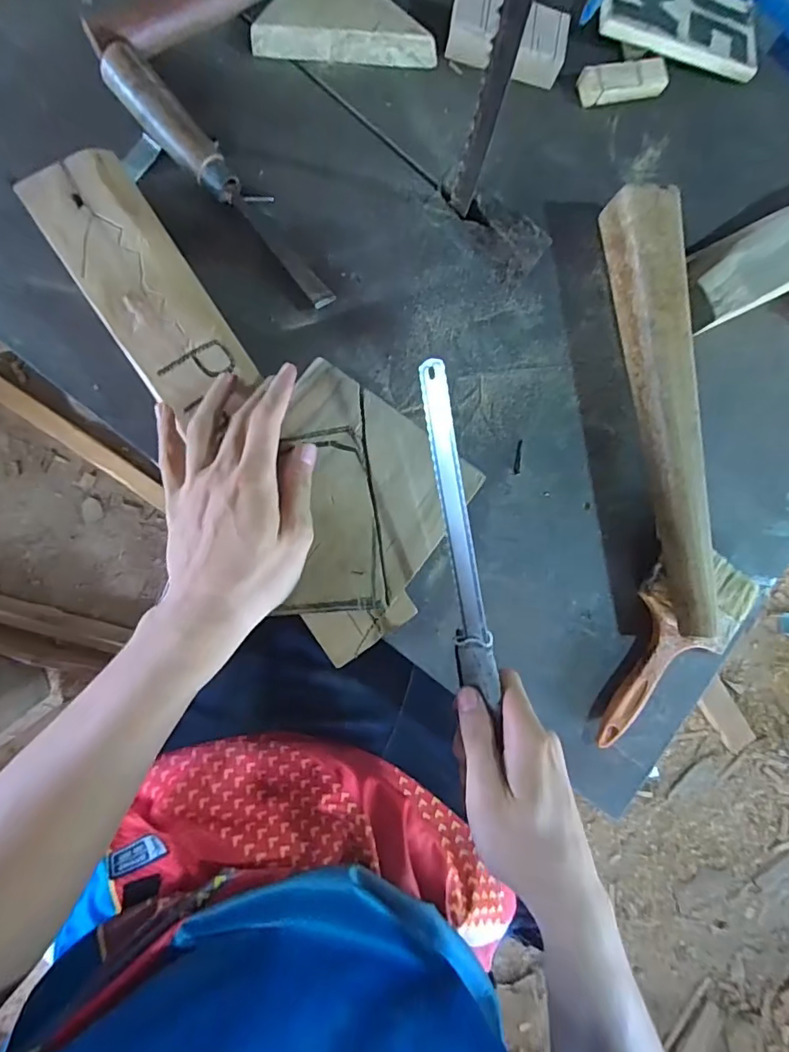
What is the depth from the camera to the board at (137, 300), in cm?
36.0
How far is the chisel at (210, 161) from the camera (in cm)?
38.7
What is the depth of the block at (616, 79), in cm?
44.7
